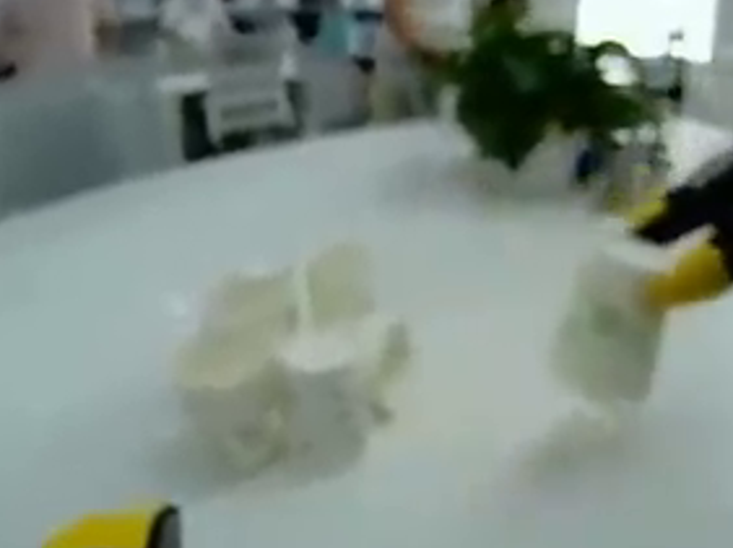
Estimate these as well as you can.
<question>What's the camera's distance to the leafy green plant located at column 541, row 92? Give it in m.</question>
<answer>About 0.772 m from the camera.</answer>
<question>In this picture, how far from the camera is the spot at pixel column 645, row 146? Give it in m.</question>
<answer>0.808 m, roughly.</answer>
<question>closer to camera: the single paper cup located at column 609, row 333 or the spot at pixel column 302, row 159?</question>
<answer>It looks like the single paper cup located at column 609, row 333 is nearer.</answer>
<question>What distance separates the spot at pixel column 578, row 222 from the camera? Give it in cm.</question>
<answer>The depth is 78.8 cm.</answer>
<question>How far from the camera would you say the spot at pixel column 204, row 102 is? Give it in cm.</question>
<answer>About 280.5 cm.</answer>
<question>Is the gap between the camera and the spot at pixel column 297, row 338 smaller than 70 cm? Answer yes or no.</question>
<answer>yes</answer>
